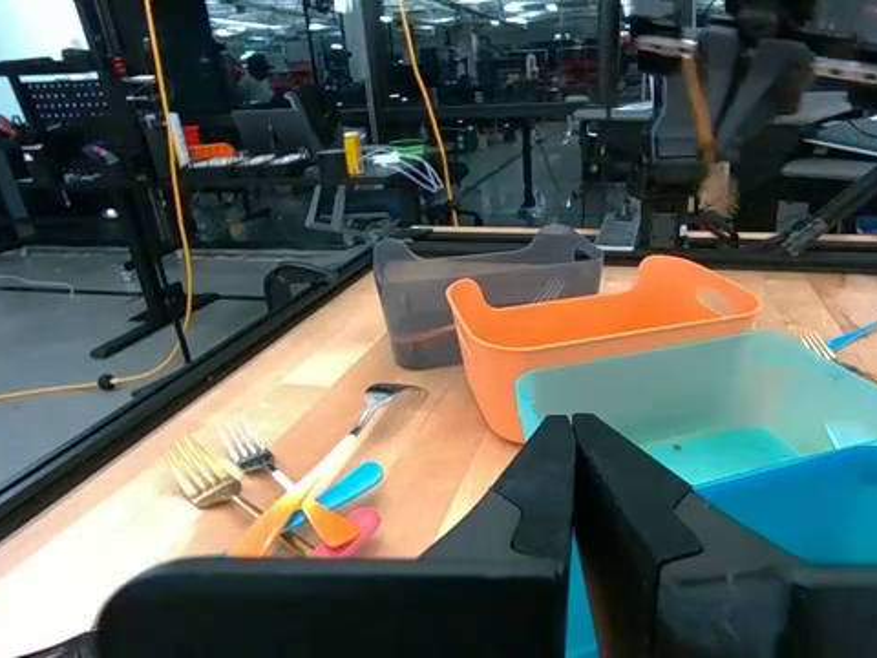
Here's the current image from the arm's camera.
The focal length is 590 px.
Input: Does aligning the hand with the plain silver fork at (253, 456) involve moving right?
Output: no
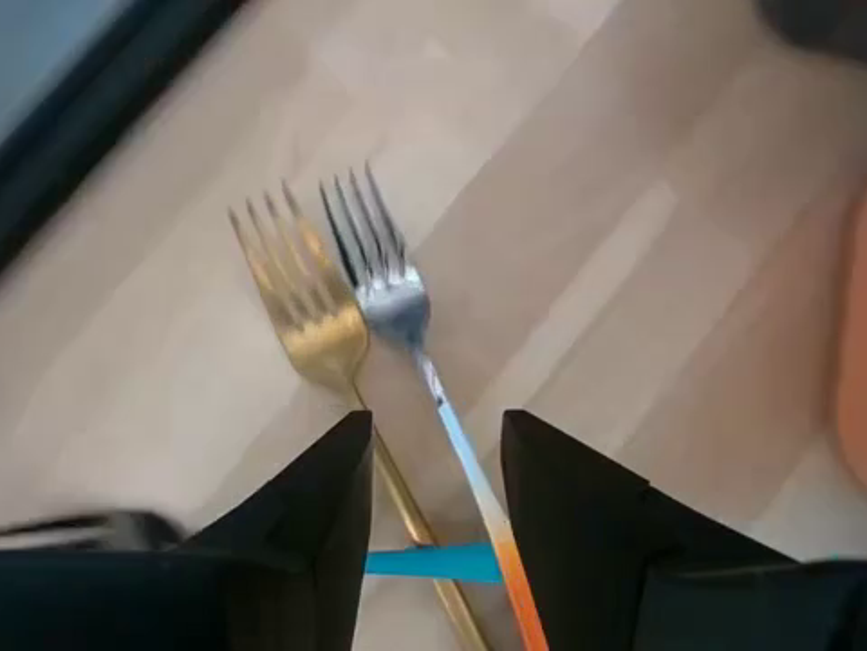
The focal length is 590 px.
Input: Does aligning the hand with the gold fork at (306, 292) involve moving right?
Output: no
